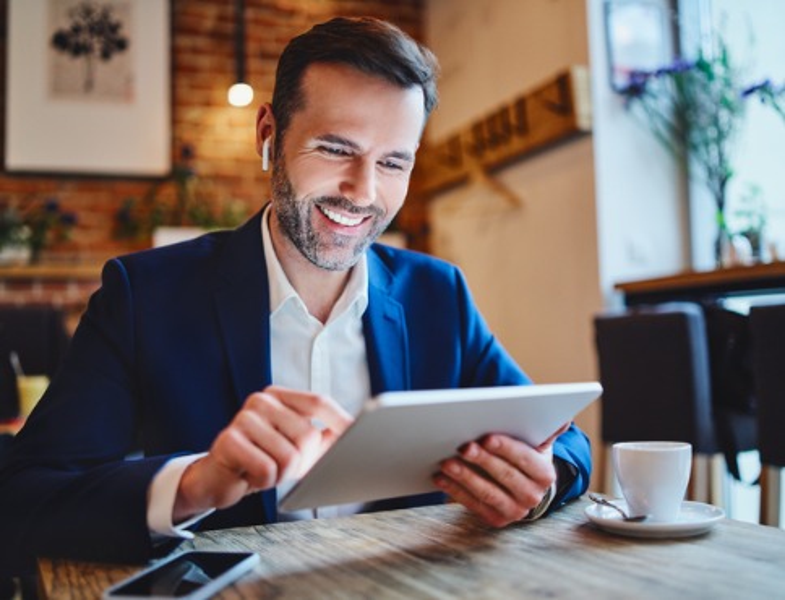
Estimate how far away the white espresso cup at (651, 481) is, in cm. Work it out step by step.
Edges: (614, 472), (691, 472)
Real size ≈ 8.3 cm
Apparent size = 691 - 614 = 77 px
Focal length ≈ 800 px
Depth = focal length * real size / apparent size = 800 * 8.3 / 77 = 86.2 cm
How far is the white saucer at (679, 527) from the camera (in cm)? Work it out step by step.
Edges: (586, 516), (724, 516)
Real size ≈ 14.6 cm
Apparent size = 724 - 586 = 138 px
Depth = focal length * real size / apparent size = 800 * 14.6 / 138 = 84.6 cm
